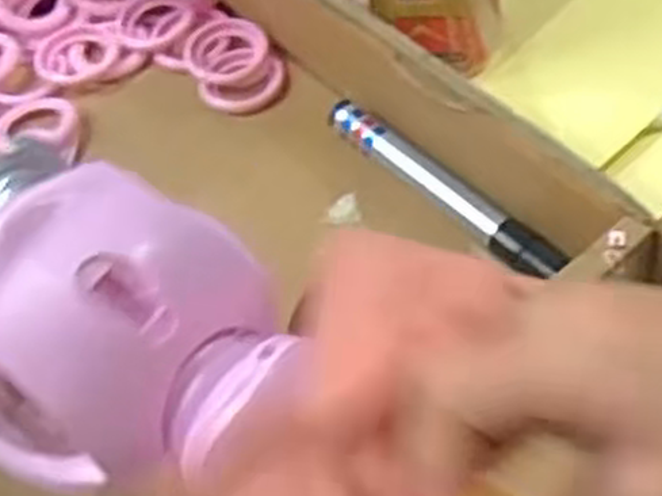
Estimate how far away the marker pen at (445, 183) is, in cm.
43.4
